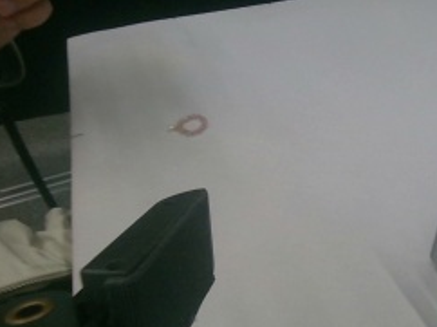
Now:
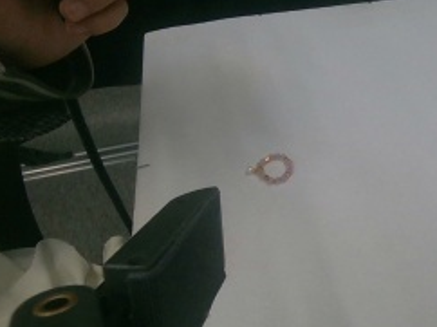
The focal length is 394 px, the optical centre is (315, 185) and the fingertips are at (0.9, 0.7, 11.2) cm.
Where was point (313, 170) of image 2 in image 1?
[224, 124]
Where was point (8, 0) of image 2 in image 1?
out of view
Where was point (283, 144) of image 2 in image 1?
[198, 107]
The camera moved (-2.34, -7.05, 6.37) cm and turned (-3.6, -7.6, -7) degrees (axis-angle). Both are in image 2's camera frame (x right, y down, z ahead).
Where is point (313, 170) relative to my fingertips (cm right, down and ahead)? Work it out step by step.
Match in image 1: (224, 124)
Lens distortion: small
With the camera's turn undone = (224, 124) rotated by (3.6, 7.6, 7) degrees = (286, 92)
Disparity in y = 92 − 170 = -78 px
Pixels from centre = 92 − 185 = -93 px
Depth = (focal length × move down − pixels from centre × move ahead) ÷ disparity = (394 × (-7.05) − (-93) × 6.37) ÷ (-78) = (-2777.7 − (-592.41)) ÷ (-78) = -2185.29 ÷ (-78) = 28.0 cm
Right of the camera = (x − centre x) × depth ÷ focal length = (313 − 315) × 28.0 ÷ 394 = -0.1 cm
Down from the camera = (y − centre y) × depth ÷ focal length = (170 − 185) × 28.0 ÷ 394 = -1.1 cm
From the fingertips = (right, down, depth) − fingertips = (-0.1, -1.1, 28.0) − (0.9, 0.7, 11.2) = (-1.0, -1.8, 16.8) cm
Would closing now pinch that exact spot? no
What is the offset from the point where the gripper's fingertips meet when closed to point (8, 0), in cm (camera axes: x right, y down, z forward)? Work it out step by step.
Match in image 1: out of view, so can't triangulate
Estimated depth ≈ 21.9 cm
Right of the camera ≈ -17.3 cm
Down from the camera ≈ -10.4 cm
From the fingertips = (right, down, depth) − fingertips = (-17.3, -10.4, 21.9) − (0.9, 0.7, 11.2) = (-18.2, -11.1, 10.7) cm
Would closing now pinch that exact spot? no
